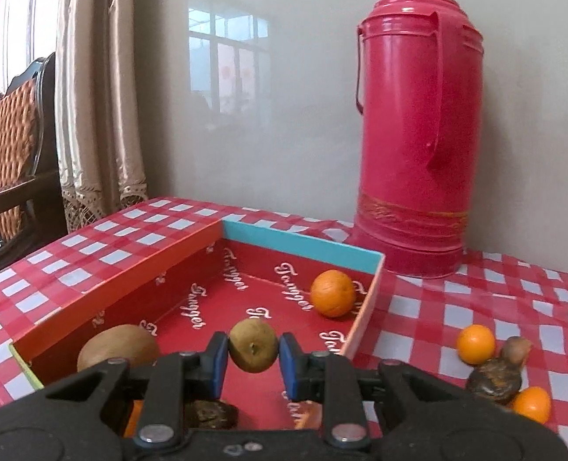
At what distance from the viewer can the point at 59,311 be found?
0.17 metres

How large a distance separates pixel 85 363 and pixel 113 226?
36.4cm

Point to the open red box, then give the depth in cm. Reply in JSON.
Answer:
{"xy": [130, 278], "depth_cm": 23.2}

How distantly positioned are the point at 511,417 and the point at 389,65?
0.33m

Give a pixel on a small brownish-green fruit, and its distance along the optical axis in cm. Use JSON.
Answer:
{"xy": [253, 345], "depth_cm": 12.2}

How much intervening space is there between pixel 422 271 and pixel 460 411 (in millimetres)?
311

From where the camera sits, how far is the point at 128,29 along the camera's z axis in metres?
0.52

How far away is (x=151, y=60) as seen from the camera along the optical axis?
23.52 inches

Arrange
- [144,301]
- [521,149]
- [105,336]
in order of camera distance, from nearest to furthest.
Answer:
1. [105,336]
2. [144,301]
3. [521,149]

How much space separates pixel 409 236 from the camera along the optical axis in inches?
13.38

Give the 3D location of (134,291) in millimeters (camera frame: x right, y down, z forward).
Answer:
(-118, 47, 237)

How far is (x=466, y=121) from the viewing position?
29.0 centimetres

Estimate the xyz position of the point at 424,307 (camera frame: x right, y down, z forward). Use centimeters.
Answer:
(14.0, 7.2, 29.5)

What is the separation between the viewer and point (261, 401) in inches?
7.48

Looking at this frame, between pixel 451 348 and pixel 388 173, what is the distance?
0.618ft

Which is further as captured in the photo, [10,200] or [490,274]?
[10,200]

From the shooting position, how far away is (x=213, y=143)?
60.1cm

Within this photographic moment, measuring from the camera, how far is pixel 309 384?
89 mm

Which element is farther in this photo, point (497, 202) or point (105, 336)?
point (497, 202)

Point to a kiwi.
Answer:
(117, 353)

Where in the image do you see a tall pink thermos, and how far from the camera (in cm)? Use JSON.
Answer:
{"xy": [413, 132], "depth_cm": 30.3}
